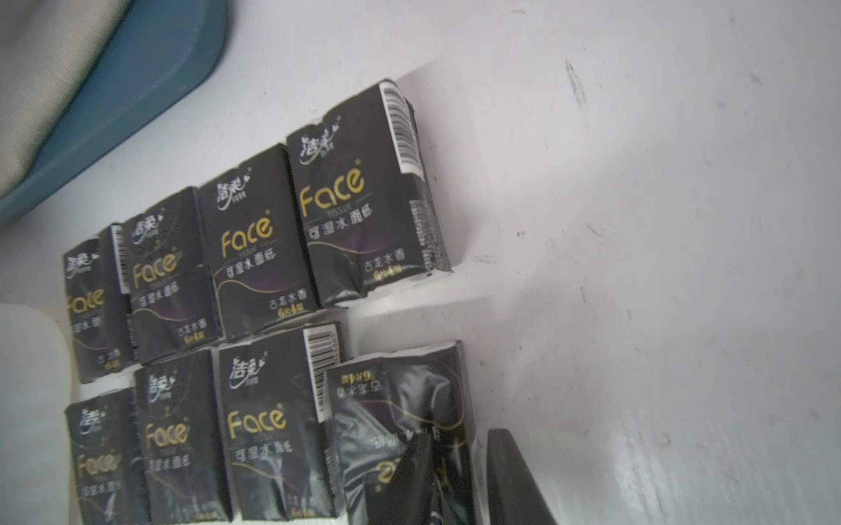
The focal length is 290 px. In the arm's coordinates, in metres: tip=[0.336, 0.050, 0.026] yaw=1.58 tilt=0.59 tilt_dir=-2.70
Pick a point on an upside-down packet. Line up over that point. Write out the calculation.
Upside-down packet: pixel (400, 404)
Spot straight below the gripper: (440, 440)
Offset right in the picture ≈ -0.010 m
Offset up in the picture ≈ 0.013 m
Picture right, in the arm's axes = (cos(yaw), sin(yaw)) = (cos(1.58), sin(1.58)) = (-0.009, 1.000)
Picture up, in the arm's axes = (-sin(yaw), cos(yaw)) = (-1.000, -0.009)
Move = offset right * picture right + offset up * picture up = -0.010 * (-0.009, 1.000) + 0.013 * (-1.000, -0.009) = (-0.013, -0.010) m
Goal = tip + move = (0.336, 0.050) + (-0.013, -0.010) = (0.323, 0.040) m
Distance to move = sqrt((-0.013)^2 + (-0.010)^2) = 0.016 m
Lined up to begin with (within 0.02 m)? 0.016 < 0.02, so yes
